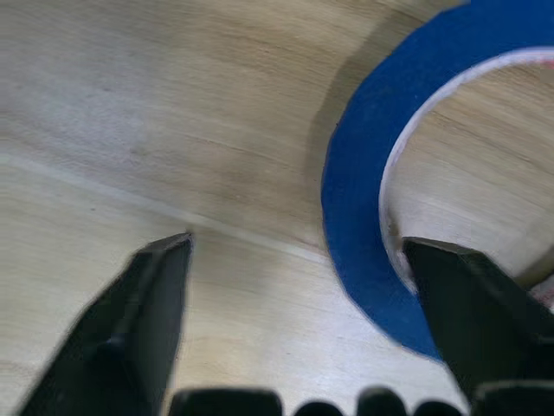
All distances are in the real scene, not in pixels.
[request] How far is pixel (60, 197) located from pixel (386, 234)? Round it.
[reply] 0.10m.
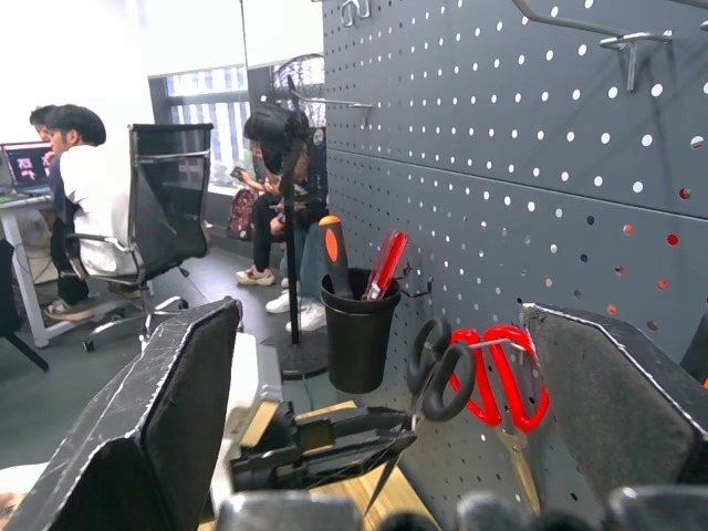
[request] How far is pixel (272, 382) located from pixel (599, 238)? Round it.
[reply] 0.20m.
